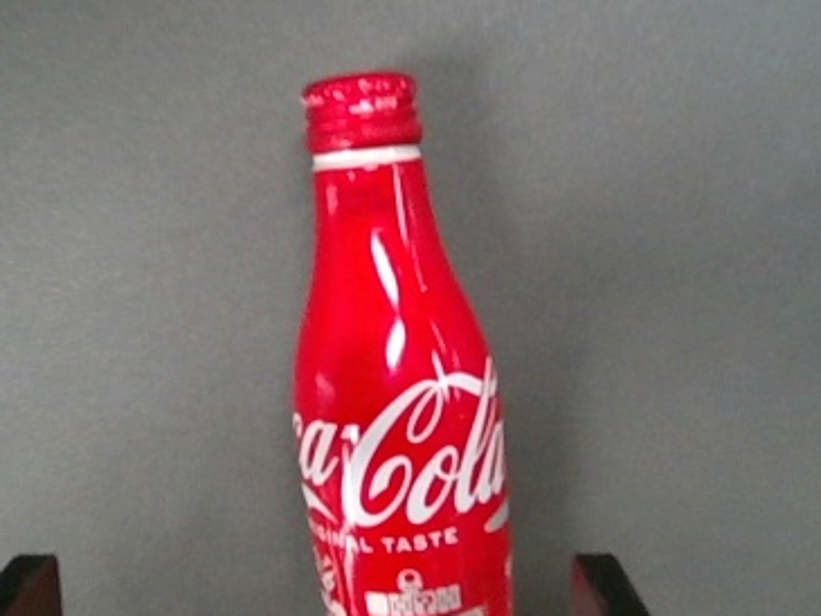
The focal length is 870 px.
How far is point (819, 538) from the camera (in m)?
0.240
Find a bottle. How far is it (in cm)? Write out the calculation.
Position in the image: (399, 405)
Endpoints: (301, 457), (502, 434)
Size in the image = √((502 − 301)² + (457 − 434)²) = 202 px
True size ≈ 4.6 cm
Depth = focal length × true size / size in the image = 870 × 4.6 / 202 = 19.8 cm
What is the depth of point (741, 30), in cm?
22.4
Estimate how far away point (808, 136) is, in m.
0.226
